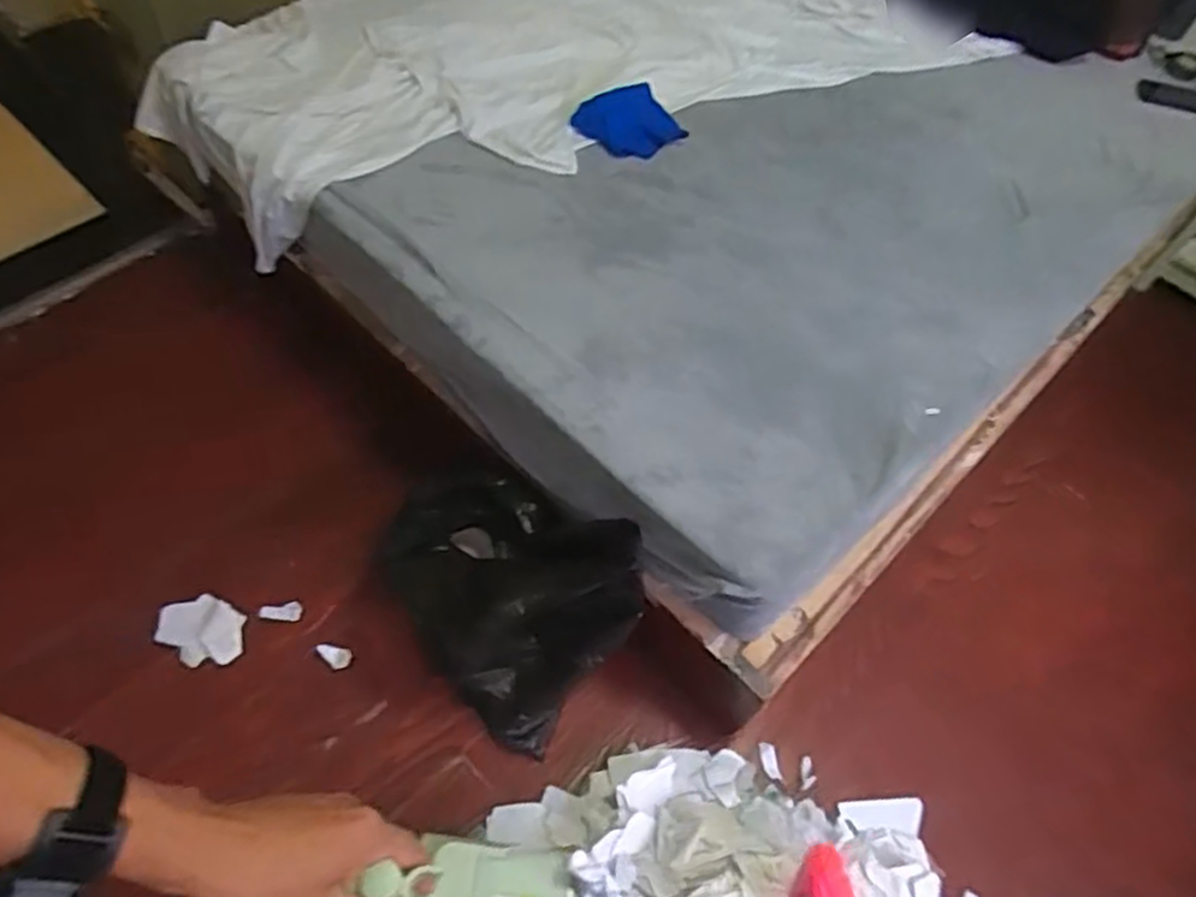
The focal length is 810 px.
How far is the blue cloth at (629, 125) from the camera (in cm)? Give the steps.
Endpoints: (600, 94), (651, 157)
Physical size ≈ 15.1 cm
Apparent size = √((651 − 600)² + (157 − 94)²) = 81 px
Depth = focal length × physical size / apparent size = 810 × 15.1 / 81 = 151.0 cm
